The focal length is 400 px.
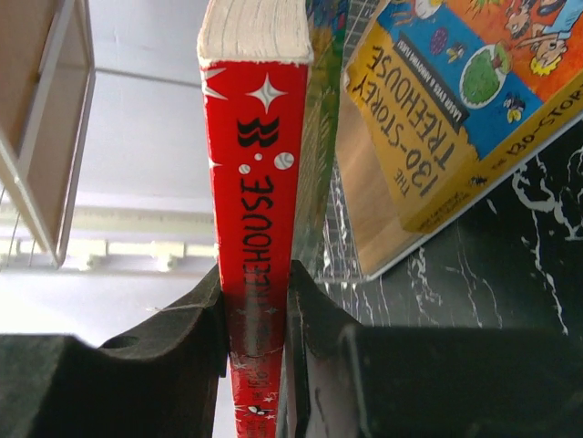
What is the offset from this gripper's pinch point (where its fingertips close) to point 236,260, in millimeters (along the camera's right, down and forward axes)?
(-1, -8, -48)

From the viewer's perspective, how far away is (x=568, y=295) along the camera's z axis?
0.180 m

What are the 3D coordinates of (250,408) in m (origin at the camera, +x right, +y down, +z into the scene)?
(-0.017, 0.078, 0.161)

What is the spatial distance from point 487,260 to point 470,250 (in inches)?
0.53

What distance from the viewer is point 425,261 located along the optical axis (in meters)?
0.274

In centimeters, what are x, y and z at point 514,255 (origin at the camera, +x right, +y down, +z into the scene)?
(11.6, 1.9, 20.8)

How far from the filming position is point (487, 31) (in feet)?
0.612

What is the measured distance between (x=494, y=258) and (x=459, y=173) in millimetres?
56

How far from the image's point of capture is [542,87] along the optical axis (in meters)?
0.160

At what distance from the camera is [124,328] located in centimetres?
73.8

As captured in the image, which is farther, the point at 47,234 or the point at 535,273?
the point at 47,234

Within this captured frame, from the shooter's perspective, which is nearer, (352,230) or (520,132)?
(520,132)

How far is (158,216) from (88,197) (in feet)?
0.485

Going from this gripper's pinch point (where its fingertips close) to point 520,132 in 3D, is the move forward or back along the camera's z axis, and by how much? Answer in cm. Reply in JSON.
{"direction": "forward", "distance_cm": 2.3}

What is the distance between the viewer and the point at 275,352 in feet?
0.438

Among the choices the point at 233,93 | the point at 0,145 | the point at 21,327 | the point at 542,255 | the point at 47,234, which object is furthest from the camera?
the point at 21,327

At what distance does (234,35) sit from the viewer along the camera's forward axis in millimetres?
70

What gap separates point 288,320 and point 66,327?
0.745 meters

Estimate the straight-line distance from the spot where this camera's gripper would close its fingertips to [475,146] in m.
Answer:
0.121

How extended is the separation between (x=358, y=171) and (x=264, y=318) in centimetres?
24.0

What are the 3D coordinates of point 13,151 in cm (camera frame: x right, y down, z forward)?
(-12.6, -3.0, 17.4)

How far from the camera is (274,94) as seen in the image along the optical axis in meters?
0.071

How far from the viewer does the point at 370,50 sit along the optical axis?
10.92 inches

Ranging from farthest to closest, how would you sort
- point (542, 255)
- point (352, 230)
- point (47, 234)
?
point (352, 230) → point (47, 234) → point (542, 255)

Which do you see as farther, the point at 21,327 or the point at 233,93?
the point at 21,327

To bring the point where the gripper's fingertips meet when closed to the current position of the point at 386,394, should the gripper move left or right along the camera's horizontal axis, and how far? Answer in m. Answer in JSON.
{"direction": "right", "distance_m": 0.021}
